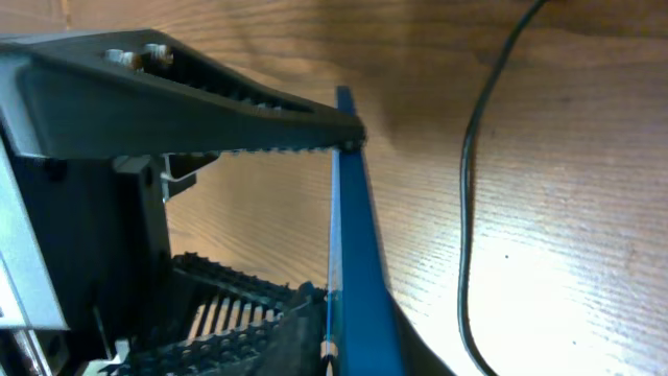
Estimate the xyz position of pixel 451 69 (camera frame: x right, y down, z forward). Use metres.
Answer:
(0.074, -0.072, 0.207)

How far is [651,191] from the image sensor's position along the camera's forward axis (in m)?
0.16

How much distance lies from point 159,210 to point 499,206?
180 mm

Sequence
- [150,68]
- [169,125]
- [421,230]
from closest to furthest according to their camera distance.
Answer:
[169,125], [150,68], [421,230]

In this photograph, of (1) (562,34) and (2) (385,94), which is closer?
(1) (562,34)

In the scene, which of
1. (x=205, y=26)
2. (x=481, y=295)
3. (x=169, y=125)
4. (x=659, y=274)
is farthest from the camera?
(x=205, y=26)

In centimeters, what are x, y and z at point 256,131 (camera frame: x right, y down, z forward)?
(-1.7, -1.3, 7.9)

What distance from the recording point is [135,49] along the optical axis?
8.7cm

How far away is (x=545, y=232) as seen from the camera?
7.27 inches

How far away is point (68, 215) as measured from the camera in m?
0.08

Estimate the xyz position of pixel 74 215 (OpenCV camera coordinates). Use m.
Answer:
(-0.064, 0.007, 0.084)

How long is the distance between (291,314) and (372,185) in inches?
7.20

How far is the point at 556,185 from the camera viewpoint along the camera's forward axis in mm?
179

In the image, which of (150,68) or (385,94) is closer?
(150,68)

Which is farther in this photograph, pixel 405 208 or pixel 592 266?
pixel 405 208

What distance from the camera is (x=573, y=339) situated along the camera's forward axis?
18.1 centimetres

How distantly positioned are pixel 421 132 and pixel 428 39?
0.192 feet

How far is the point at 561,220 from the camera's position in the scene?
0.590ft

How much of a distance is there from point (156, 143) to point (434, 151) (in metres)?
0.18

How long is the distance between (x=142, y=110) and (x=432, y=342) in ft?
0.77

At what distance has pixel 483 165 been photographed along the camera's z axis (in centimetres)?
20.1

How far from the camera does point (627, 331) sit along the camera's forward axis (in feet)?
0.55

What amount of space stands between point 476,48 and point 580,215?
0.355 feet
